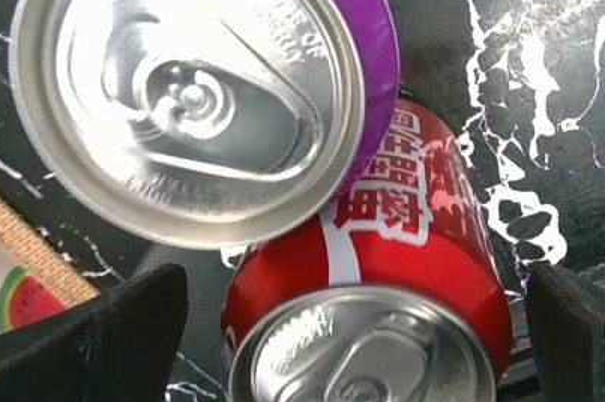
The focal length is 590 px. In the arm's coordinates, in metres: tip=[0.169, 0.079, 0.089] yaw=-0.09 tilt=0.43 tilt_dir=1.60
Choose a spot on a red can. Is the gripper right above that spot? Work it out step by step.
Red can: at (365, 368)
Where the gripper would land: (357, 276)
Offset right in the picture ~ 0.004 m
Offset up in the picture ~ 0.006 m, ignoring height (the point only appears below the landing spot because of the viewpoint)
Picture right, in the arm's axes = (cos(yaw), sin(yaw)) = (cos(-0.09), sin(-0.09)) = (0.996, -0.090)
Picture up, in the arm's axes = (-sin(yaw), cos(yaw)) = (0.090, 0.996)
Move = offset right * picture right + offset up * picture up = 0.004 * (0.996, -0.090) + 0.006 * (0.090, 0.996) = (0.005, 0.006) m
New position = tip + move = (0.169, 0.079) + (0.005, 0.006) = (0.174, 0.085) m
Distance to move = sqrt(0.005**2 + 0.006**2) = 0.008 m
Lined up (within 0.02 m)? 0.008 < 0.02, so yes
